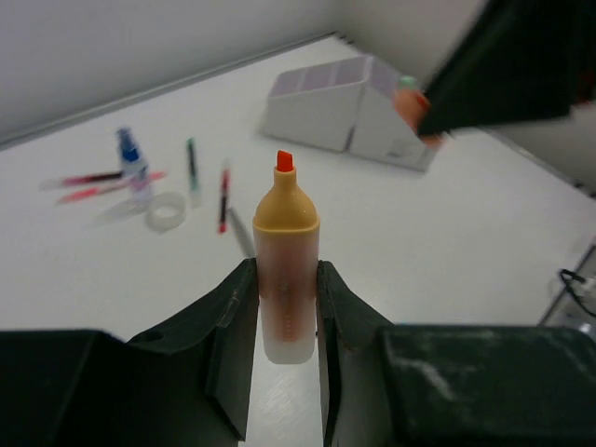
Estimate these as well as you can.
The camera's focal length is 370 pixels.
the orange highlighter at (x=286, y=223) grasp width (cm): 2.2
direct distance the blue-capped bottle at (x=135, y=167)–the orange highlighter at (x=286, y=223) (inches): 15.3
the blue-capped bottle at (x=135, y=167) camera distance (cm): 44.5
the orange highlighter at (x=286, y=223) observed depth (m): 0.119
